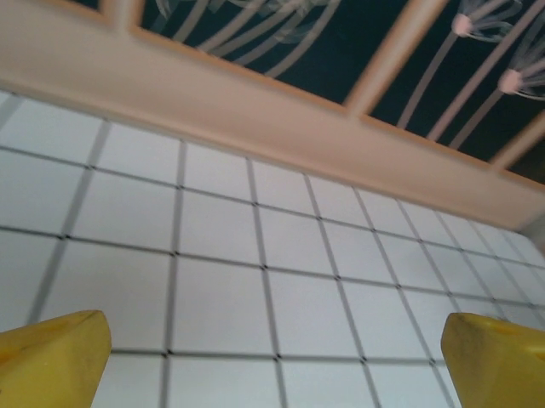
is the point at (190, 29) further away than 40 inches from cam
Return a boolean. false
How far off is the point at (421, 178) from whoever took this picture? approximately 25.9 inches
Say the depth of the point at (444, 307). approximately 18.3 inches
Can you tell how far the point at (191, 378) is from the camera? approximately 10.5 inches
Find the depth of the back wall at (255, 110). approximately 20.0 inches
